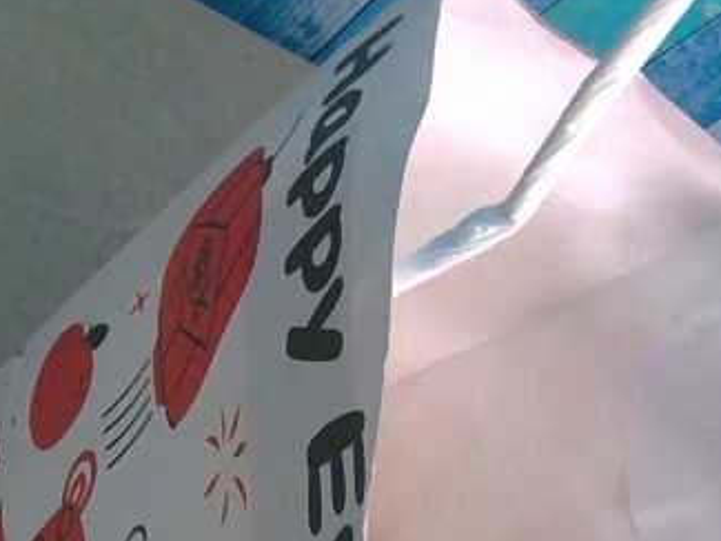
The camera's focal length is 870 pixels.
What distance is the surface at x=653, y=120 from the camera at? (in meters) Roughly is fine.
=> 0.20
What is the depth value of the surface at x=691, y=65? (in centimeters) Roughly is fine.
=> 61
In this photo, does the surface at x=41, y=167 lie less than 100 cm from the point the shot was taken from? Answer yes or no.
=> Yes
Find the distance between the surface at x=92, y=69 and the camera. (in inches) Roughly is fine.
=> 17
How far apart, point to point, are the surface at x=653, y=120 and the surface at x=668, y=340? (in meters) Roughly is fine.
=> 0.05
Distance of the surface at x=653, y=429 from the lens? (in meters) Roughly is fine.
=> 0.20
